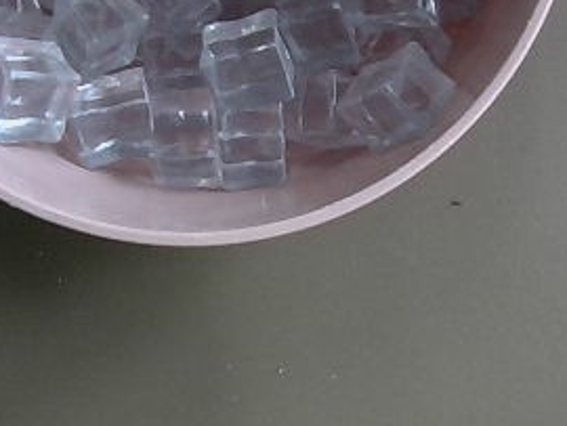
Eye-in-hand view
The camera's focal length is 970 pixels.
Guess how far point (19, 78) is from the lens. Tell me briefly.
It's 10.9 in away.
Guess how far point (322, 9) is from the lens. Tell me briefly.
It's 10.9 in away.
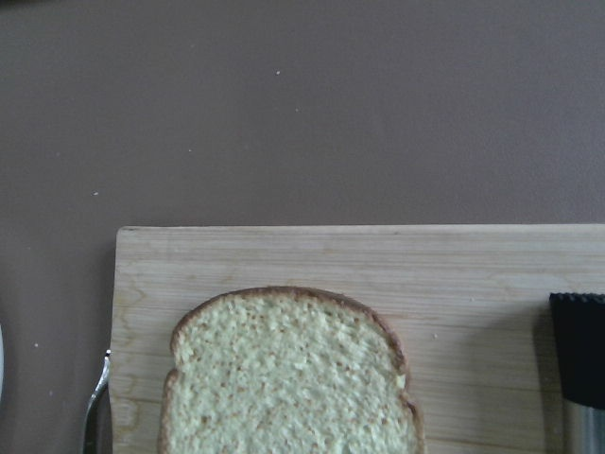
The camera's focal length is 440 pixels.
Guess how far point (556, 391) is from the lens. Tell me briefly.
It's 6.5 in away.
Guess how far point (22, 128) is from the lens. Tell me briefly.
It's 10.9 in away.
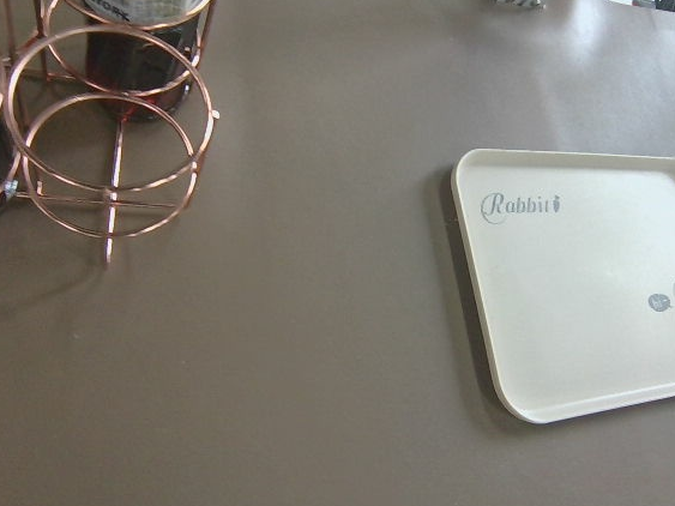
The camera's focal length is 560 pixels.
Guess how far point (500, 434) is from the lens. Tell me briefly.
It's 15.8 in away.
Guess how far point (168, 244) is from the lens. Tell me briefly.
It's 14.0 in away.
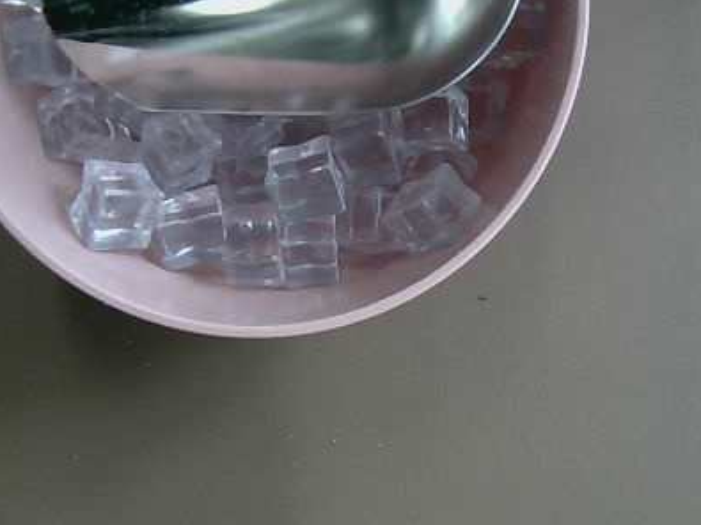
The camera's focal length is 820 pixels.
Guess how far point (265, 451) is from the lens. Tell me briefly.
It's 13.4 in away.
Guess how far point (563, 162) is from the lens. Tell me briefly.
It's 13.4 in away.
